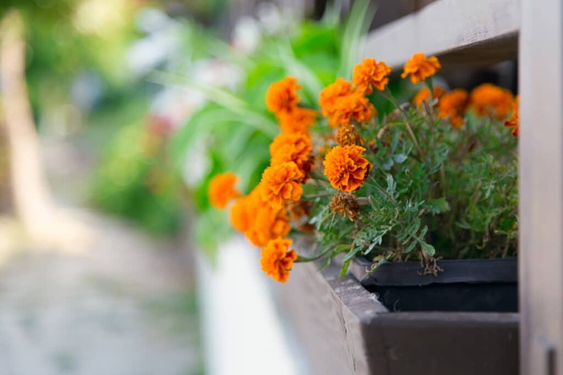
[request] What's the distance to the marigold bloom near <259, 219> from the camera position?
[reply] 93.9 cm
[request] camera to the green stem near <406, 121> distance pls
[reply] 87.8 cm
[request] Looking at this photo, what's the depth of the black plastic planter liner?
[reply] 82.7 cm
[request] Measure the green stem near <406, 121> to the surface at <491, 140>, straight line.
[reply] 12.4 cm
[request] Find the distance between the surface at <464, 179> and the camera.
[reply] 90.8 cm
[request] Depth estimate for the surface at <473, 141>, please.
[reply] 96.0 cm
